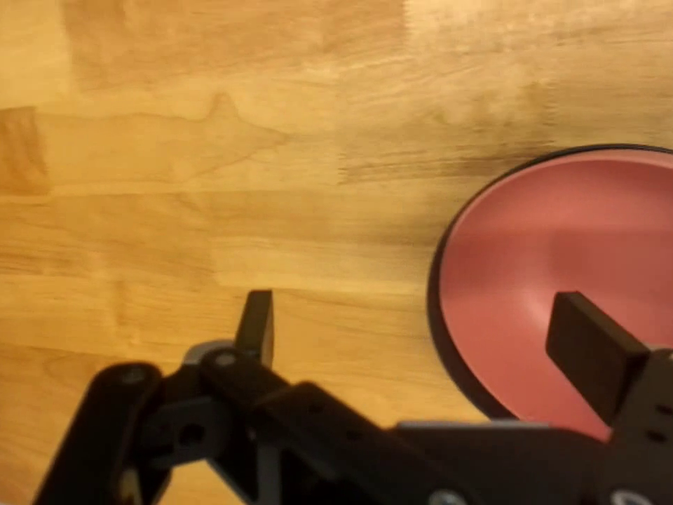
Say how far pixel [25, 391] is from pixel [123, 34].
a. 32.7 inches b. 15.9 inches
b
Depth reading at pixel [463, 470]?
a. 5.8 inches b. 3.3 inches c. 1.9 inches
b
Find the distance between pixel [463, 470] and pixel [211, 336].
a. 15.3 inches b. 25.7 inches c. 9.1 inches
a
Next: pixel [586, 354] or pixel [123, 34], which is closer to the camera?
a. pixel [123, 34] b. pixel [586, 354]
b
Estimate the camera's range to pixel [25, 391].
a. 21.8 inches b. 35.6 inches
a
In this picture, how far from the camera is pixel [339, 281]?
a. 25.5 inches b. 15.5 inches c. 42.1 inches
b
